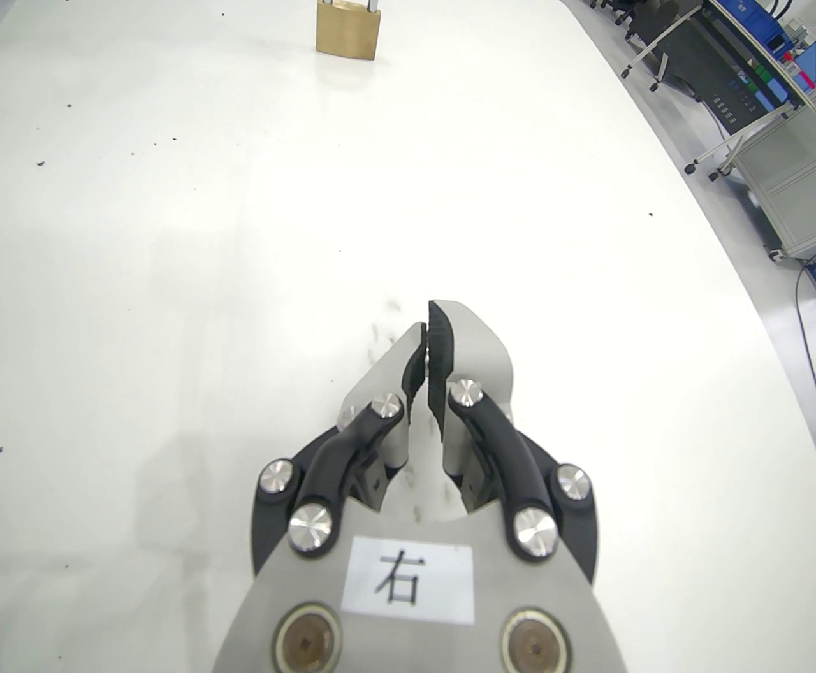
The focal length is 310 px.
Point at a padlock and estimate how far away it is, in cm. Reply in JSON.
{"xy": [347, 28], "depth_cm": 20.7}
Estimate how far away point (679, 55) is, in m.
2.16
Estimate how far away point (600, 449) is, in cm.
16.4
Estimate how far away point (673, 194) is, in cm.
29.8
